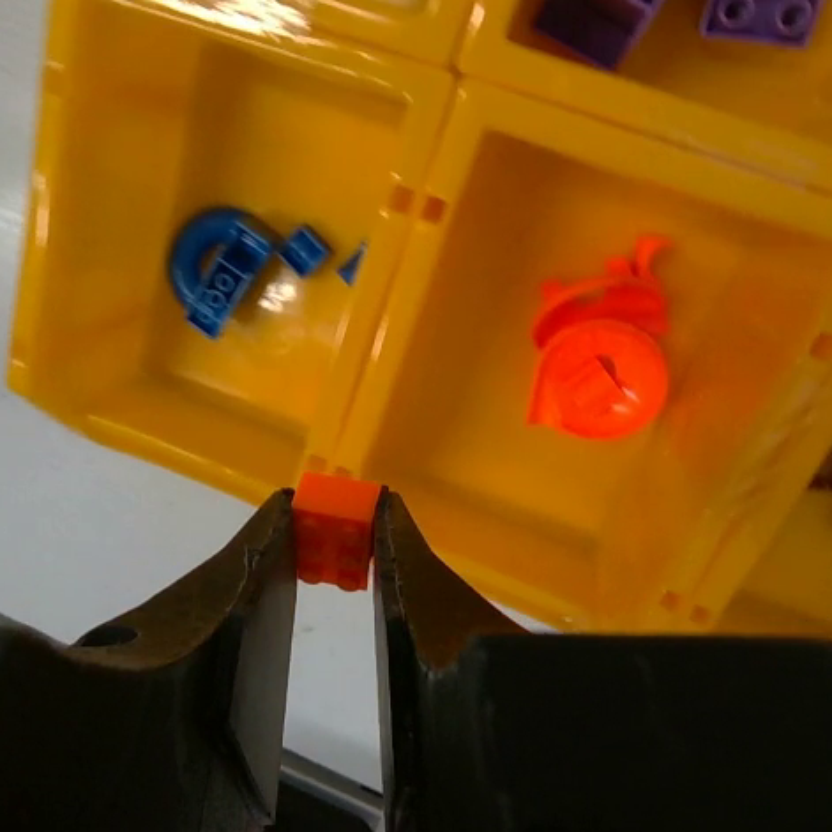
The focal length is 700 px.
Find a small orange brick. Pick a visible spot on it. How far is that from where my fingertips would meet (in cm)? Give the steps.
Where the fingertips would meet: pixel (335, 506), depth ≈ 14.9 cm
Small orange brick: pixel (334, 530), depth ≈ 13.3 cm
Forward = object depth - fingertip depth = 13.3 - 14.9 = -1.6 cm
Right of the fingertips ≈ 0.0 cm
Down from the fingertips ≈ 0.3 cm
Straight-line distance = sqrt(forward^2 + right^2 + down^2) = sqrt((-1.6)^2 + 0.0^2 + 0.3^2) = 1.6 cm
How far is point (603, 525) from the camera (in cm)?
29.2
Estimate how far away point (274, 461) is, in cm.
28.9
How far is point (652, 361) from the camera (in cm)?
24.7
